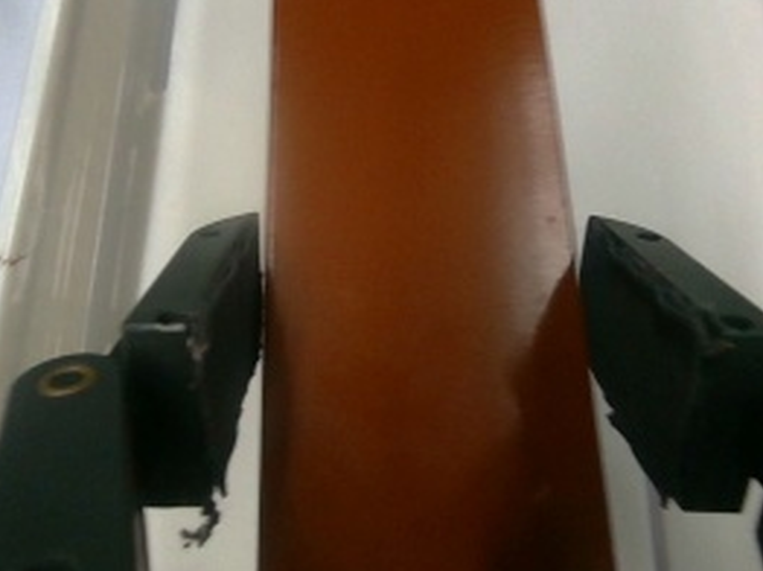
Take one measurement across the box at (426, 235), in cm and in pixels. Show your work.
True size ≈ 4.1 cm
Endpoints: (269, 235), (572, 235)
Size in the image = 572 − 269 = 303 px
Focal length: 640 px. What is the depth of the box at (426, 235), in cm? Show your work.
Depth = focal length × true size ÷ size in the image = 640 × 4.1 ÷ 303 = 8.7 cm
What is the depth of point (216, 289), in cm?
7.3
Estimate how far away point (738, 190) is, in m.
0.166
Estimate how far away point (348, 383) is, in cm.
7.9
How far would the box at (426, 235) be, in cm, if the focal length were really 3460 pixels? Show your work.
Depth = focal length × true size ÷ size in the image = 3460 × 4.1 ÷ 303 = 46.8 cm
